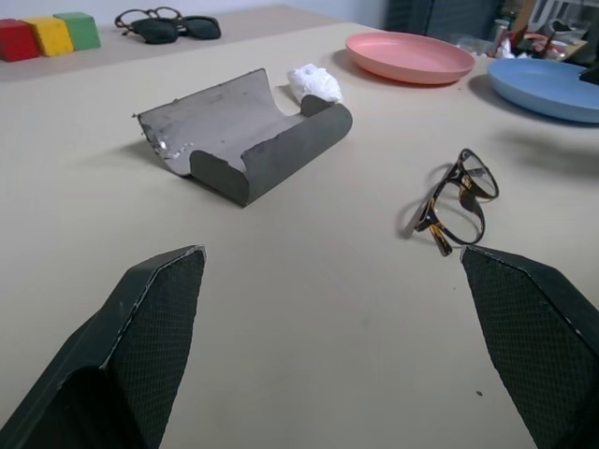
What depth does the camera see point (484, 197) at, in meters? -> Looks like 0.28 meters.
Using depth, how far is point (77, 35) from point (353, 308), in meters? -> About 0.56 meters.
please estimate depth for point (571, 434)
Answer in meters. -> Roughly 0.06 meters from the viewpoint.
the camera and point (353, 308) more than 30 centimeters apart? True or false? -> False.
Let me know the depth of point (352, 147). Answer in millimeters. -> Estimated at 345 millimeters.
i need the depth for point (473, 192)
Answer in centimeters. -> 28 centimeters or so.
